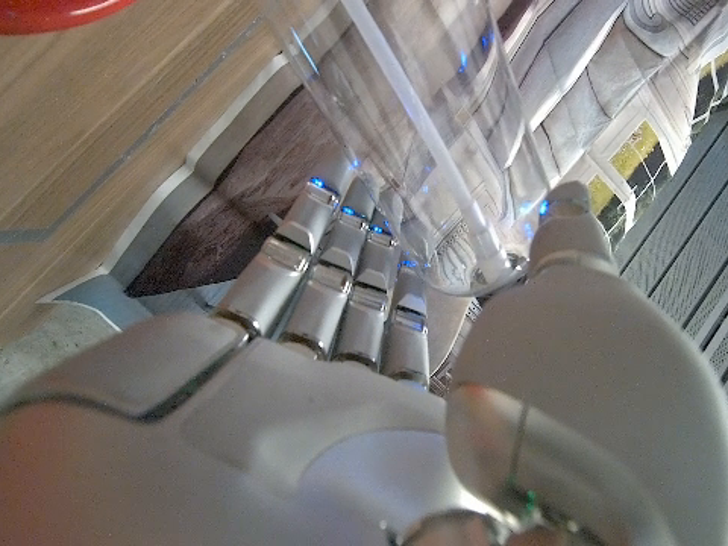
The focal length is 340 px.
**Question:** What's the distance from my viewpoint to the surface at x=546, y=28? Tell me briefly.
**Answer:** The estimated depth of the surface at x=546, y=28 from the camera is 27.2 in.

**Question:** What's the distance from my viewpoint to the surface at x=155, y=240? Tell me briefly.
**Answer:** The estimated depth of the surface at x=155, y=240 from the camera is 24.8 in.

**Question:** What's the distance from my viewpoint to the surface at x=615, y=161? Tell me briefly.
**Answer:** The estimated depth of the surface at x=615, y=161 from the camera is 31.4 in.

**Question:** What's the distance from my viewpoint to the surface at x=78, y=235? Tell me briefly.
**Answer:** The estimated depth of the surface at x=78, y=235 from the camera is 19.3 in.

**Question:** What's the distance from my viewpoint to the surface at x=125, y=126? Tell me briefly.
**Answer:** The estimated depth of the surface at x=125, y=126 from the camera is 14.9 in.

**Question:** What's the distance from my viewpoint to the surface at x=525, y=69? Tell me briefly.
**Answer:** The estimated depth of the surface at x=525, y=69 from the camera is 25.9 in.

